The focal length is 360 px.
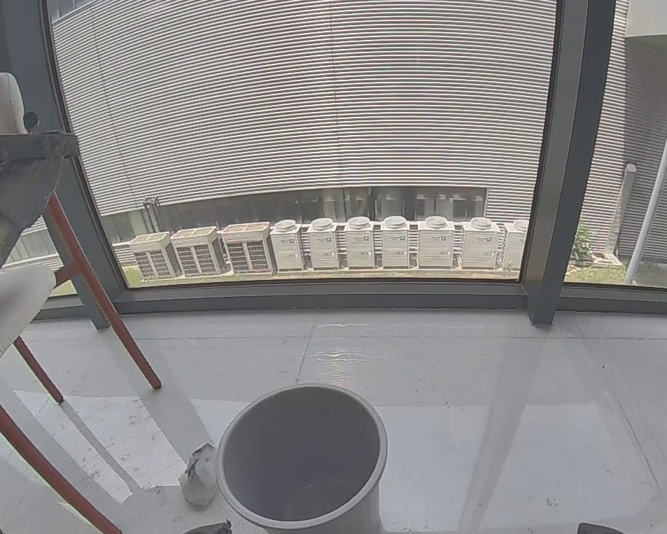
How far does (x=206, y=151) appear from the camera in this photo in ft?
3.39

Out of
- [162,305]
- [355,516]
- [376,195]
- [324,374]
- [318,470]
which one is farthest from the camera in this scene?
[162,305]

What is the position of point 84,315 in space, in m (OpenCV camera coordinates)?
(-0.949, 0.136, 1.278)

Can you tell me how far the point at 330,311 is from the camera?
3.627ft

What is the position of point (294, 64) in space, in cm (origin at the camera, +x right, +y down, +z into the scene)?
(-11.0, -50.4, 89.4)

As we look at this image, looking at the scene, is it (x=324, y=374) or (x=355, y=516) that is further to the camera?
(x=324, y=374)

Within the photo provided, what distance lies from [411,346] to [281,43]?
2.725 ft

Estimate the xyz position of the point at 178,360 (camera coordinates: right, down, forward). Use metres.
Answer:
(-0.445, 0.246, 0.995)

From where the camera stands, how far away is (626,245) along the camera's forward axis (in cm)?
90.1

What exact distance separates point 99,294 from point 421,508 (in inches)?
30.49

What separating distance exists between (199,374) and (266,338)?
208 mm

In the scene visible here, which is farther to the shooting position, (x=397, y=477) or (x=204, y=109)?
(x=204, y=109)

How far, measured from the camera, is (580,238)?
3.044ft

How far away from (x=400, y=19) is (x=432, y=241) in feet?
1.95

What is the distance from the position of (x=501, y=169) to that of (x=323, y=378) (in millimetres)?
720

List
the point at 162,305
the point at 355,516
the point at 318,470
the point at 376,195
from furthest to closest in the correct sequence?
the point at 162,305, the point at 376,195, the point at 318,470, the point at 355,516

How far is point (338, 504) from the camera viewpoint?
1.820 feet

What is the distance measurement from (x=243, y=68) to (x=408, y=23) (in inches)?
16.16

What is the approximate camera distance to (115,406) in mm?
863

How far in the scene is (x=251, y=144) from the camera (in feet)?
3.30

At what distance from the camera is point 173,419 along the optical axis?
0.80 meters

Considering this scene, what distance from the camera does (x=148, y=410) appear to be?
838mm
